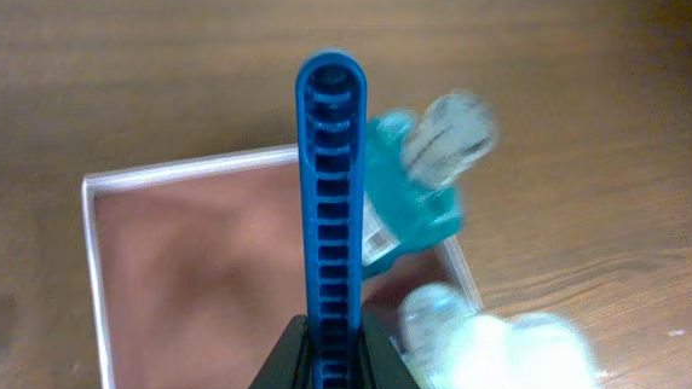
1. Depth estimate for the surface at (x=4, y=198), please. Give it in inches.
10.3 in.
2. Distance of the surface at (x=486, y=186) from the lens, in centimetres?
38.7 cm.
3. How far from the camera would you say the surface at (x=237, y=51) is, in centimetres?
36.5 cm.
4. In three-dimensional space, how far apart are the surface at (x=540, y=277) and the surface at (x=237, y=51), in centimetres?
35.1 cm.
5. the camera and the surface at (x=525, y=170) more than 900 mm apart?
No.
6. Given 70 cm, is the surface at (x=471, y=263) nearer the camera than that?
Yes.
